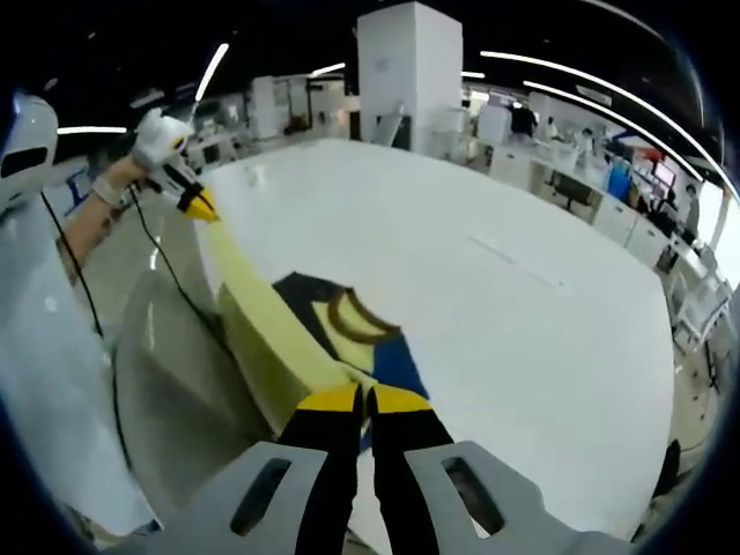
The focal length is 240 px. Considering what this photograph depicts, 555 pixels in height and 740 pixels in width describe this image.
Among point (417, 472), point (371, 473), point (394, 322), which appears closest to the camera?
point (417, 472)

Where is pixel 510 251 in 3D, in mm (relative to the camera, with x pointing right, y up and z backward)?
(358, 68, -531)

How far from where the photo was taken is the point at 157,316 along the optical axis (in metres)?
0.38

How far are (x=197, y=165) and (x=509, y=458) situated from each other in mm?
5710

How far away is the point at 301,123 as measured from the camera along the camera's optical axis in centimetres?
467.3

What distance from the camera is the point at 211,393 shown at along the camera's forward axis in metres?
0.28

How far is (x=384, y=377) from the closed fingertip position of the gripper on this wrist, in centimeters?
19.7

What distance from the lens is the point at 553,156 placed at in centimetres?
152.2

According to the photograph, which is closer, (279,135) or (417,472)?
(417,472)

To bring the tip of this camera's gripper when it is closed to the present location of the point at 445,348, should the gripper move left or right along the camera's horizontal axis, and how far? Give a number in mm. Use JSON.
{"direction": "right", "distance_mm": 108}

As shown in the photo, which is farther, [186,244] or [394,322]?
[186,244]

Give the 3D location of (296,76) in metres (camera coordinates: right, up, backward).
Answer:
(-1.573, 4.609, -4.022)

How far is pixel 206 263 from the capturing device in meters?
0.52

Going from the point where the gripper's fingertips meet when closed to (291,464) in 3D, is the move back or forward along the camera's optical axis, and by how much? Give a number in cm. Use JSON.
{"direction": "back", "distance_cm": 7.4}

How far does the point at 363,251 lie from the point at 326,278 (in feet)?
0.36

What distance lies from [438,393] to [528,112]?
188.63 inches

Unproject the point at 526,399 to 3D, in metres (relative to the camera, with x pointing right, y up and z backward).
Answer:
(0.228, -0.171, -0.263)

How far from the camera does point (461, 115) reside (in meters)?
2.03

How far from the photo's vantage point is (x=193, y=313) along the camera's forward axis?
0.40m

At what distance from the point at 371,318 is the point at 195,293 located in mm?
382

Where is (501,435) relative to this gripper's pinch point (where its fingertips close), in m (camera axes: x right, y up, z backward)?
(0.161, -0.144, -0.104)

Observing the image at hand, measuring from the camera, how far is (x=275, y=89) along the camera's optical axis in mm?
4039

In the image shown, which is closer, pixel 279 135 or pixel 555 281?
pixel 555 281

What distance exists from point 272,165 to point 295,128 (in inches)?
181.94

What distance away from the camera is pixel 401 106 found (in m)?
2.33

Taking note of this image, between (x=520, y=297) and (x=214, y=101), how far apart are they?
6270mm

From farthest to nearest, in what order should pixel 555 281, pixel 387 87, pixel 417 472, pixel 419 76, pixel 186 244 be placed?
pixel 387 87
pixel 419 76
pixel 186 244
pixel 555 281
pixel 417 472
